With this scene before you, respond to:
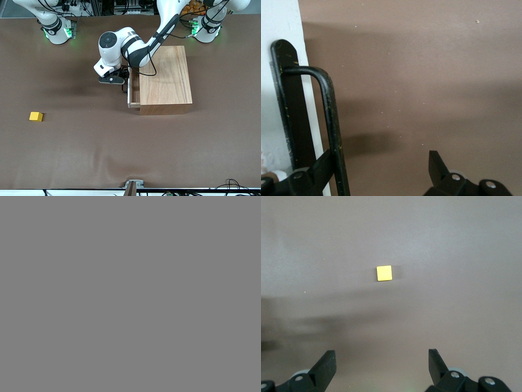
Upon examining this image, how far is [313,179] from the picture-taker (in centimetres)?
11.2

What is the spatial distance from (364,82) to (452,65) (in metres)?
0.160

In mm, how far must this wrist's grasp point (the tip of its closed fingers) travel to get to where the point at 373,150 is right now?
150

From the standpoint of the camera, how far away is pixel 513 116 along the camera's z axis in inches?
11.83

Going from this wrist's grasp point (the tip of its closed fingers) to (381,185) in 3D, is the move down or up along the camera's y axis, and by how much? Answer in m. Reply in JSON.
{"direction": "down", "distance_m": 0.112}

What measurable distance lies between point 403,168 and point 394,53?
0.223 m

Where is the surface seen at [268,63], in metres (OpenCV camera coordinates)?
(-0.104, -0.031, 0.132)

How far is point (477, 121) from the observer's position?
301 millimetres

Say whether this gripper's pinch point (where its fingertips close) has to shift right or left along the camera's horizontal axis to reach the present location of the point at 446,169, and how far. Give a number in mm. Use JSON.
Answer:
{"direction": "right", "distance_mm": 51}

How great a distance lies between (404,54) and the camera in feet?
0.913

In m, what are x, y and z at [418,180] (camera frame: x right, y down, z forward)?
(0.052, 0.163, 0.319)

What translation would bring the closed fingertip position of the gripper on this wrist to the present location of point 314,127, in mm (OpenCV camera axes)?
(-80, -30, 17)

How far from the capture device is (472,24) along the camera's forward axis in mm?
272

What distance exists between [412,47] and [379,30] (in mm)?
64

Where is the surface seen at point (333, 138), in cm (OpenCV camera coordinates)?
(-4.9, 3.2, 13.1)

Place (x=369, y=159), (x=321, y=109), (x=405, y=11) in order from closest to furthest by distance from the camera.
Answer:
(x=405, y=11), (x=321, y=109), (x=369, y=159)

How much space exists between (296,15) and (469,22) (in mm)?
262

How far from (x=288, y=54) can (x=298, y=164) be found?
0.100 meters

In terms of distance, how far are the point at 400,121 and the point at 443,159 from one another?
0.118 meters

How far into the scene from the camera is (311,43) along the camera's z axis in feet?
0.892

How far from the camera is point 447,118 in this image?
29.8 centimetres

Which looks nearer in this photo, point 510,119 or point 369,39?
point 369,39

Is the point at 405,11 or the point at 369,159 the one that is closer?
the point at 405,11

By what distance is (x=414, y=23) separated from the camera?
0.270m

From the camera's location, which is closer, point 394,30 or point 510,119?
point 394,30

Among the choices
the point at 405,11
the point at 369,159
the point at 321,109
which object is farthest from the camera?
the point at 369,159

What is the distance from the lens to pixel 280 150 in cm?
13.2
